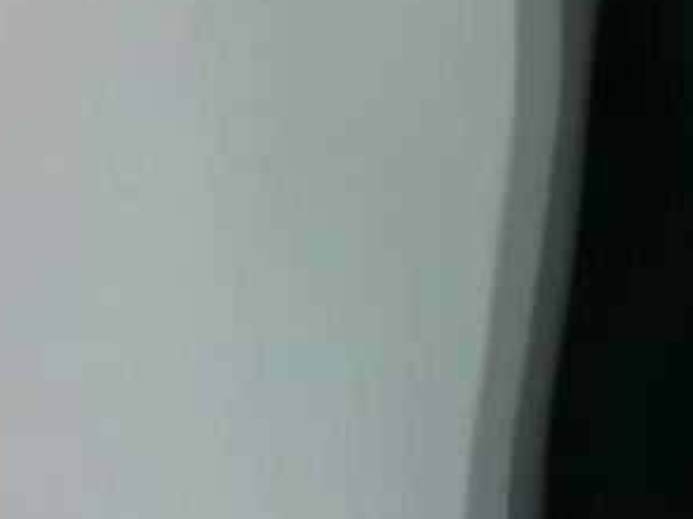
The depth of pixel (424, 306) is 21 cm.
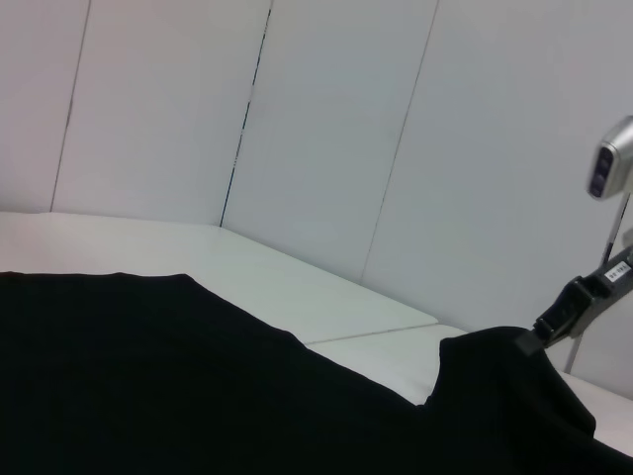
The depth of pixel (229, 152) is 129 cm.
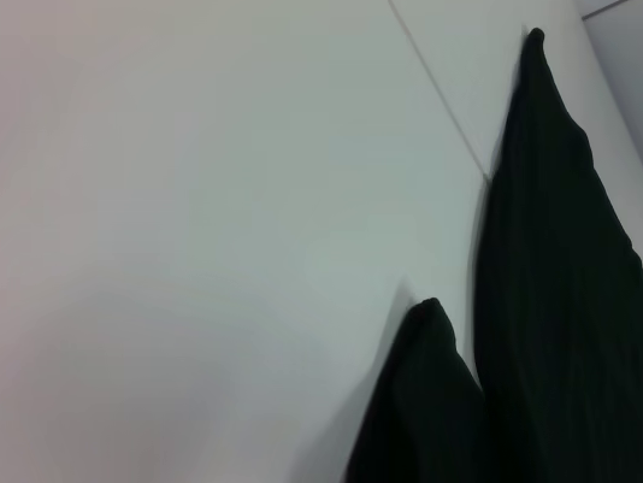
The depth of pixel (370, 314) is 27 cm.
